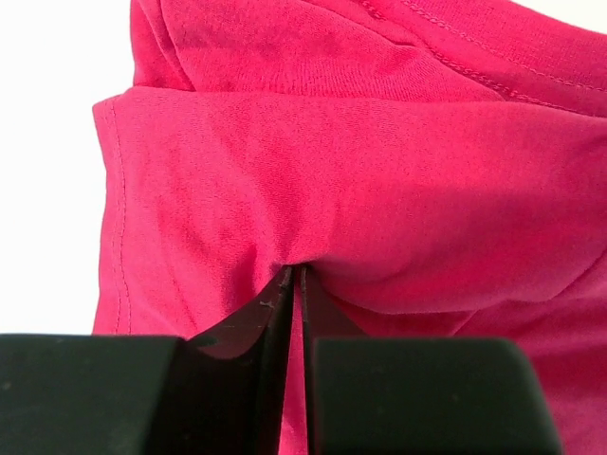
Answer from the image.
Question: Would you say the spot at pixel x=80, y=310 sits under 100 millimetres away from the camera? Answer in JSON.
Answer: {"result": false}

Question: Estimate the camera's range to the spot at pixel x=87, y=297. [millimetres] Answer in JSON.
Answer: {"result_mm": 180}

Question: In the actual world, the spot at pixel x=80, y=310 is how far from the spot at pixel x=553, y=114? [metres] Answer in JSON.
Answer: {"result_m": 0.216}

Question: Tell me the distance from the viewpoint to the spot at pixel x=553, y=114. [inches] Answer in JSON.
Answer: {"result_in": 4.6}

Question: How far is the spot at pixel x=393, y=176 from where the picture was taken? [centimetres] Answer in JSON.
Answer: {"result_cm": 12.4}

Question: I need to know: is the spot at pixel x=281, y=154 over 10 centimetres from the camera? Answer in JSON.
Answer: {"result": true}

